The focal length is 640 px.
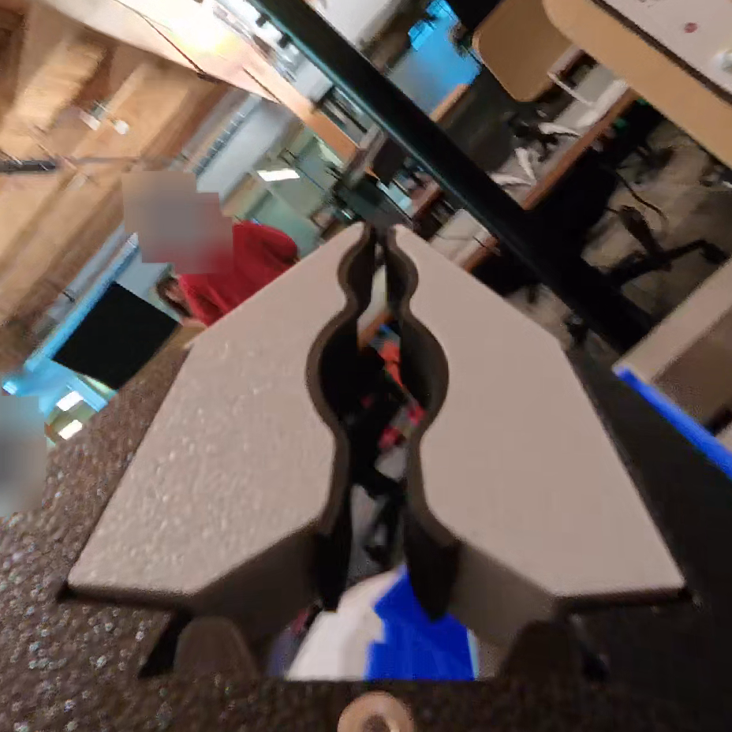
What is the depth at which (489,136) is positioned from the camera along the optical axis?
1967 mm

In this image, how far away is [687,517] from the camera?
0.240 feet

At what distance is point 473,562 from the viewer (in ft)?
0.23

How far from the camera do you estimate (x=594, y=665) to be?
0.203 ft

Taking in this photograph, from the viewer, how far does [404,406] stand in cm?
236.6

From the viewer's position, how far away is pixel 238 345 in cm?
9.8

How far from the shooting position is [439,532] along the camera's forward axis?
73 millimetres
